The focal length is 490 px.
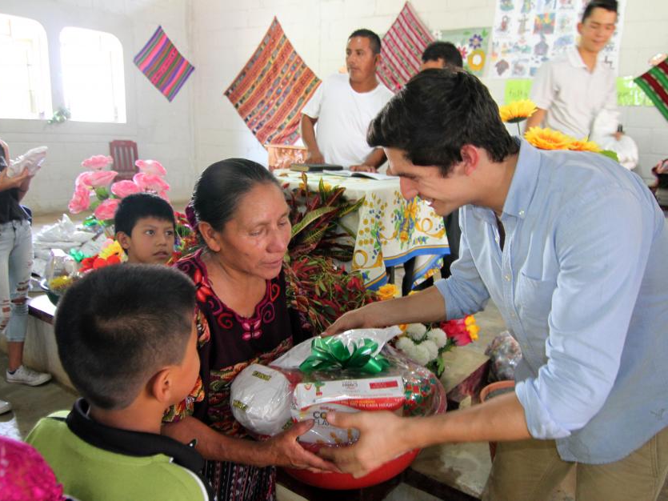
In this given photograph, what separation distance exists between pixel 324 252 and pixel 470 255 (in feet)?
3.85

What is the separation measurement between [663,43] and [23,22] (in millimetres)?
7970

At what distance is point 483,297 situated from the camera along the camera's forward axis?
1.45 metres

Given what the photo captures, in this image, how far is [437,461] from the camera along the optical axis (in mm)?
1874

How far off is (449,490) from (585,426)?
0.75 meters

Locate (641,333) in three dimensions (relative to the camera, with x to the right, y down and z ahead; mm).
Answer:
(648, 175, 1021)

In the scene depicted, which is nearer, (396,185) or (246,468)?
(246,468)

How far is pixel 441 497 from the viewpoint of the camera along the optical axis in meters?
1.71

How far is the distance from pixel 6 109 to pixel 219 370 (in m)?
7.59

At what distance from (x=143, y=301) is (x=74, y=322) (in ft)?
0.37

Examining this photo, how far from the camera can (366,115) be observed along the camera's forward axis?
141 inches

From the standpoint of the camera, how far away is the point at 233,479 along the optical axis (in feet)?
4.35

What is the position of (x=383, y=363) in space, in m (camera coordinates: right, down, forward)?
(0.13, 0.29, 1.24)

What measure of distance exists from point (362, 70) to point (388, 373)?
2.79 metres

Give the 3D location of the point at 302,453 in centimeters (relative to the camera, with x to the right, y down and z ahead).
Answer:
(-7, 43, 103)

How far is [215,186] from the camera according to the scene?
1247mm

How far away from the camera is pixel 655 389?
104cm

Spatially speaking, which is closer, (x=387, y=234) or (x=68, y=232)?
(x=387, y=234)

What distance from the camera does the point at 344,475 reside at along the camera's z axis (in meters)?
1.17

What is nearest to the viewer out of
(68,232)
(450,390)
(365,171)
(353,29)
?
(450,390)

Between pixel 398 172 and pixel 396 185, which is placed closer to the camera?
pixel 398 172

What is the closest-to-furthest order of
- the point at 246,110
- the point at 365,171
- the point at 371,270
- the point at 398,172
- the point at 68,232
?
the point at 398,172 → the point at 371,270 → the point at 365,171 → the point at 68,232 → the point at 246,110

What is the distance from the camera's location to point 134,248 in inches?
92.4
